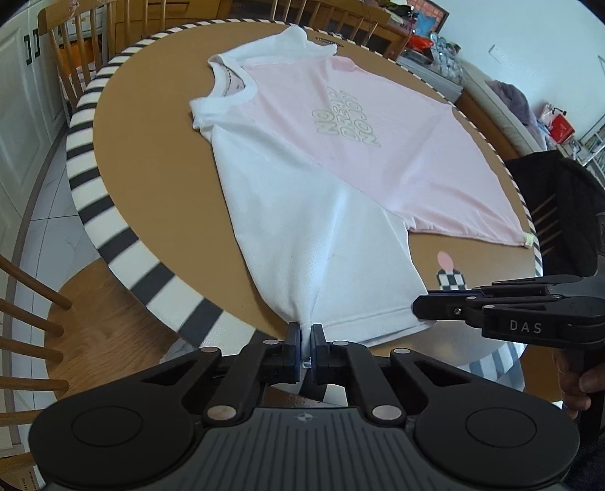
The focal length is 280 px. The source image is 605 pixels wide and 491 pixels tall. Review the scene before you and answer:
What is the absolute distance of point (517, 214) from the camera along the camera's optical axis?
1.481ft

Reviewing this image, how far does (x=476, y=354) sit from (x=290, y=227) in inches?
9.31

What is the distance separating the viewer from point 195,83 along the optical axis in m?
0.309

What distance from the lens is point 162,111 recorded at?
0.871 feet

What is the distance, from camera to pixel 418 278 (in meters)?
0.220

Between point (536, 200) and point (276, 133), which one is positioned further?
point (536, 200)

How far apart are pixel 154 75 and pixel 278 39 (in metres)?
0.303

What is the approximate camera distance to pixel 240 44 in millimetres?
411

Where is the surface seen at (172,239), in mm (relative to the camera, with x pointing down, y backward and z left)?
(-21, -207, 102)

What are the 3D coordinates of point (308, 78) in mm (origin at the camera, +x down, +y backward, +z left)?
(-305, -389, -10)

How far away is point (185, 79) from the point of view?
0.309 meters

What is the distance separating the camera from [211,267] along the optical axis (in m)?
0.209

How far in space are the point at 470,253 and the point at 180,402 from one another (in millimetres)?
375

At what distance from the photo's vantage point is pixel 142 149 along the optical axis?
234 mm

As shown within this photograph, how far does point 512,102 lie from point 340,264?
201.1 cm

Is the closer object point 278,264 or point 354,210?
point 278,264

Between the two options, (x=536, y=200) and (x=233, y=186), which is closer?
(x=233, y=186)

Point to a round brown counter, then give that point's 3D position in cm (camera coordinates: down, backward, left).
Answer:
(151, 150), at (-11.5, -23.7, 15.1)
